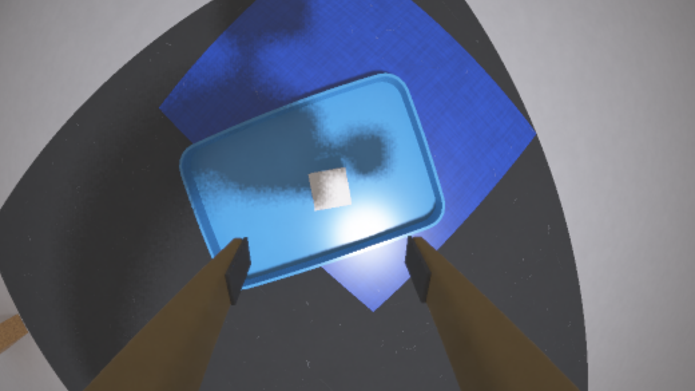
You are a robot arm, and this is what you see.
(1) I want to know how far the tray @ [298, 142] is from the camera.
Solution: Around 282 mm
(2) In this picture, how far from the camera is the surface at [348, 253]?
Solution: Around 276 mm
(3) Work out how far the block @ [329, 189] is from the tray @ [298, 142].
Solution: Around 59 mm
